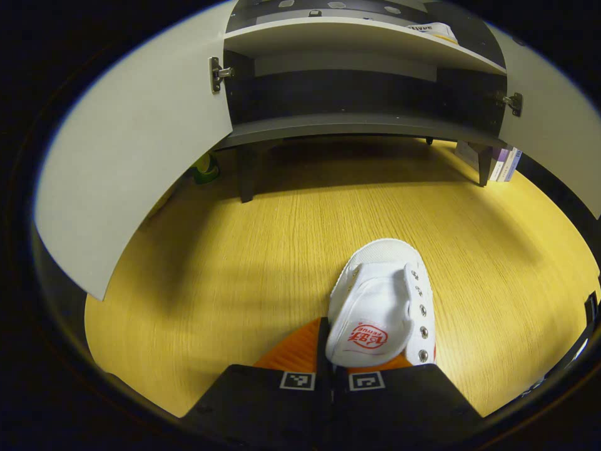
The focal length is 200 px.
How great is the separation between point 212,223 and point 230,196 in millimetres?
72

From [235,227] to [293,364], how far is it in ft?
0.72

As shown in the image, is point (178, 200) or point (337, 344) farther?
point (178, 200)

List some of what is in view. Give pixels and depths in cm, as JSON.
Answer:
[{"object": "small white canvas shoe", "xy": [382, 304], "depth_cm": 11.1}, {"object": "open shoe cabinet", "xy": [345, 118], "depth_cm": 21.6}]

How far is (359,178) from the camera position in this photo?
0.32 meters

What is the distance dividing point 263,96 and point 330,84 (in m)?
0.15

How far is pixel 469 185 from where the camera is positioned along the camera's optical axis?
0.28m

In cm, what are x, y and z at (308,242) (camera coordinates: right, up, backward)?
(1.0, -2.2, -23.3)

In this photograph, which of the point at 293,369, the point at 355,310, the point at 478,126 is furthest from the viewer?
the point at 478,126

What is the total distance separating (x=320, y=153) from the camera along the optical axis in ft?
1.33

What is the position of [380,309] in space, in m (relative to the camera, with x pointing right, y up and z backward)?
(0.049, -0.061, -0.108)

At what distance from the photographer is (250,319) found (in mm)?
170

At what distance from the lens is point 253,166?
27.8cm

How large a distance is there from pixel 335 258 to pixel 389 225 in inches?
3.43

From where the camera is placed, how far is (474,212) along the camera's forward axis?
231mm

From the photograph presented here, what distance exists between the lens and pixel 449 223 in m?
0.22

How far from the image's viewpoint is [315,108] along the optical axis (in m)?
0.29

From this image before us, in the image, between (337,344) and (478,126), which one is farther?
(478,126)
